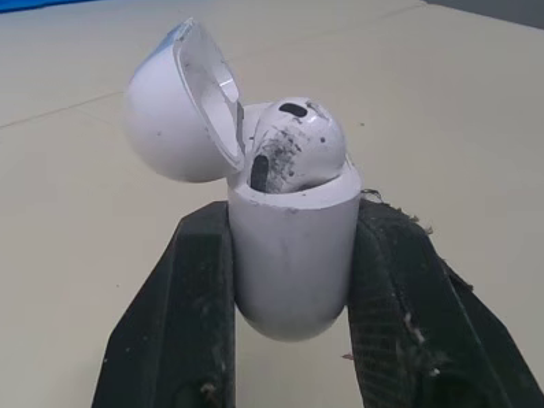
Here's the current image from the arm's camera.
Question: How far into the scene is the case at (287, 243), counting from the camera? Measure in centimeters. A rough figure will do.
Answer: 8 centimeters

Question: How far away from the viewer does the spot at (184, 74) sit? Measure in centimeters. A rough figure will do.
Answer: 7 centimeters

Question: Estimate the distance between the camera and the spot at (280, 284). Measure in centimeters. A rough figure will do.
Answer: 8 centimeters

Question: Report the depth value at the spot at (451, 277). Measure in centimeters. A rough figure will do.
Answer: 7 centimeters

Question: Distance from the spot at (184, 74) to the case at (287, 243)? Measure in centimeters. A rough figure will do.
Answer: 3 centimeters

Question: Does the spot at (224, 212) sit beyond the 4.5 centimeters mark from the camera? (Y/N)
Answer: Y

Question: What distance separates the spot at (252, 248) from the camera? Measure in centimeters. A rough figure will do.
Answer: 8 centimeters

